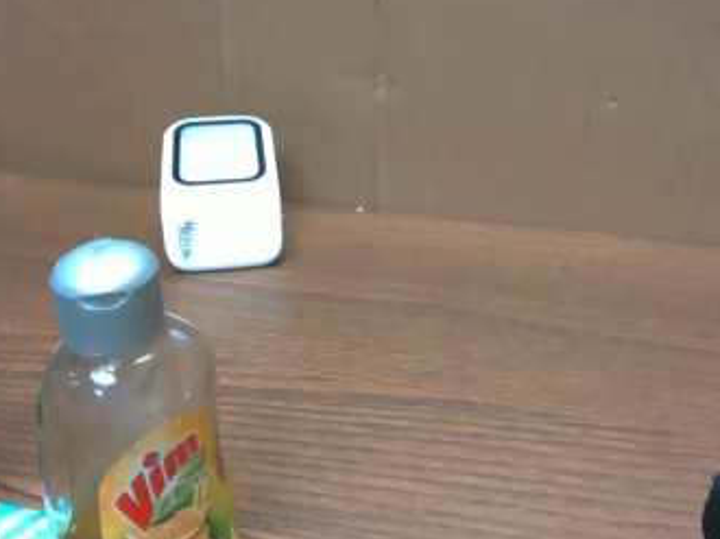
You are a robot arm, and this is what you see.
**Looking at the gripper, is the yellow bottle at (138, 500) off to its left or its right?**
left

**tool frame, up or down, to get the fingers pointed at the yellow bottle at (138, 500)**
Down

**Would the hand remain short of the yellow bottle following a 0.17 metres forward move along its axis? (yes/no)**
No

